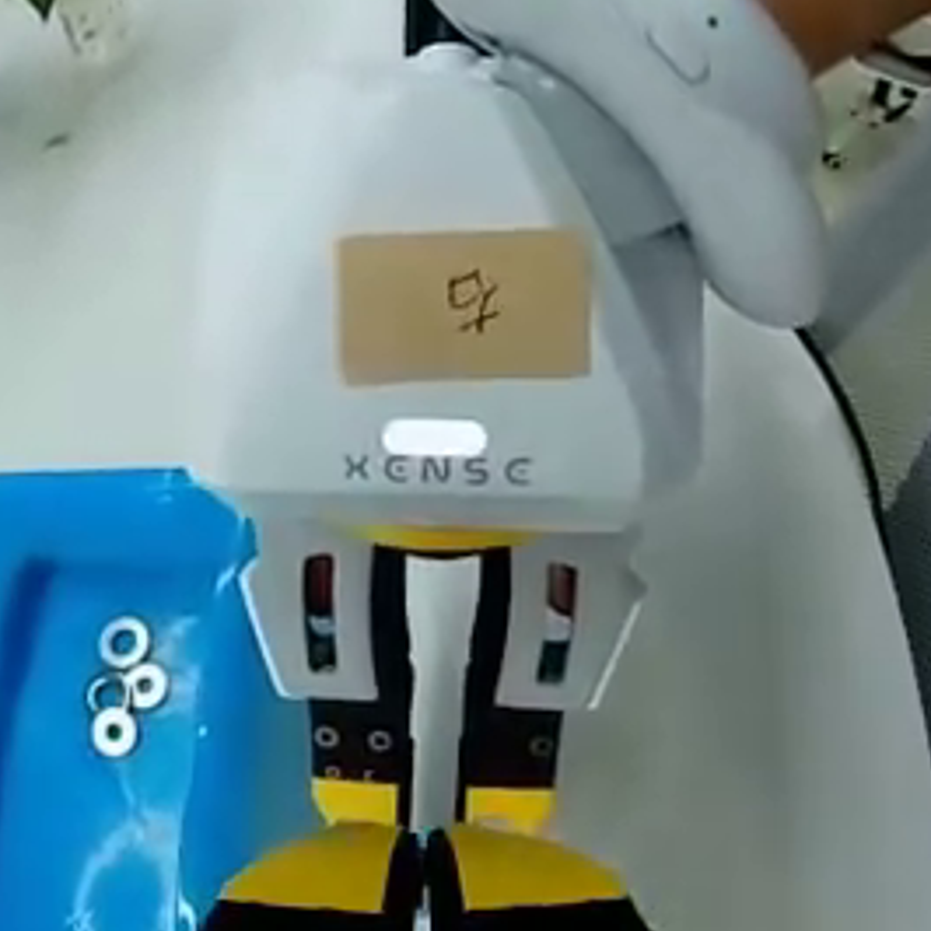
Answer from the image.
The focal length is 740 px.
1. Figure out the length of the tan label near (439, 306).
About 26 mm, I think.
2. need width of the tan label near (439, 306)
About 15 mm, judging by the image.
3. From the camera's point of view, which is nearer: the tan label near (439, 306) or the blue tray near (33, 873)?
That's the tan label.
